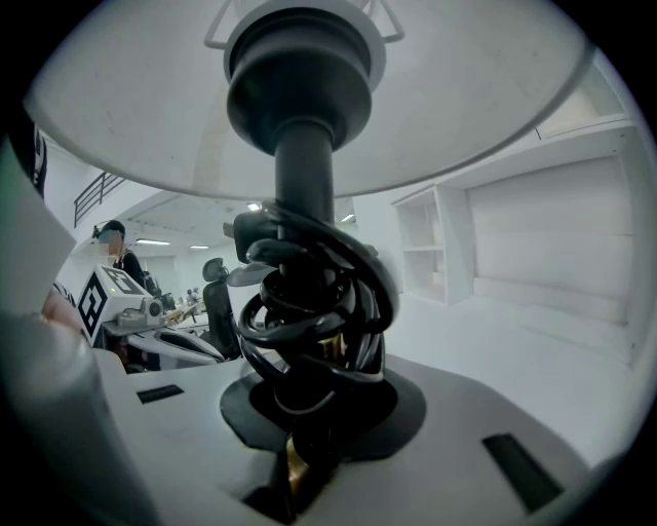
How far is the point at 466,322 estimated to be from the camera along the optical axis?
16.30 inches

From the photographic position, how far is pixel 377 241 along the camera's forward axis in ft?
4.825

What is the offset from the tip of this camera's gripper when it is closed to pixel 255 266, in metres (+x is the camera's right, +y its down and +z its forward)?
(-0.461, -0.037, 0.811)

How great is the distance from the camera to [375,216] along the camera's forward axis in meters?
1.424

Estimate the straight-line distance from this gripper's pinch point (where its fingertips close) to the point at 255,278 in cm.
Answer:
90.6

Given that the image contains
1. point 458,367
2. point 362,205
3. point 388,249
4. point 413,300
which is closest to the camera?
point 458,367

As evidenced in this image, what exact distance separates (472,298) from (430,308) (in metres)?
0.228

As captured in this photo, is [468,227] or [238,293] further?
[238,293]

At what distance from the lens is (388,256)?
4.387ft

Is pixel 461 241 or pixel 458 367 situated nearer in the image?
pixel 458 367

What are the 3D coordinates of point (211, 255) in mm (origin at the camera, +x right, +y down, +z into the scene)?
(-2944, -217, 3335)

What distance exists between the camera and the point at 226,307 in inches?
39.55

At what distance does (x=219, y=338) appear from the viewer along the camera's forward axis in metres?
0.978

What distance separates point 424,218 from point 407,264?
304 millimetres

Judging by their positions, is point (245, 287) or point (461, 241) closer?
point (461, 241)

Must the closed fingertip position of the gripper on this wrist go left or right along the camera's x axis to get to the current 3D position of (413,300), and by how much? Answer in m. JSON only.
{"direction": "right", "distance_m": 0.415}

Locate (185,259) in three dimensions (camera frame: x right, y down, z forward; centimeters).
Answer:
(-341.7, -10.8, 288.7)

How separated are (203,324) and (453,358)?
7.278 ft

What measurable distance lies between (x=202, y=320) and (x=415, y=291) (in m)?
2.303

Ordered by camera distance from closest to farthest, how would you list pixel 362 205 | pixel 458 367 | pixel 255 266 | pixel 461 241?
1. pixel 458 367
2. pixel 461 241
3. pixel 255 266
4. pixel 362 205

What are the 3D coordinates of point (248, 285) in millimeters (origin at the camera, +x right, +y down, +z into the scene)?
(-492, 129, 878)

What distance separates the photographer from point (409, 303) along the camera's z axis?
0.673 m

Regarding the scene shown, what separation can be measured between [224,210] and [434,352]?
3.537 metres

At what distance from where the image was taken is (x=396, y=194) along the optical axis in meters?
0.710

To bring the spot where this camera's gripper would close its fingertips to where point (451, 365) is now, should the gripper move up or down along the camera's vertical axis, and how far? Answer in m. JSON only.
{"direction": "down", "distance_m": 0.192}

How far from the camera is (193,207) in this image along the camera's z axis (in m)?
2.218

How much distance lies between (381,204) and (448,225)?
852mm
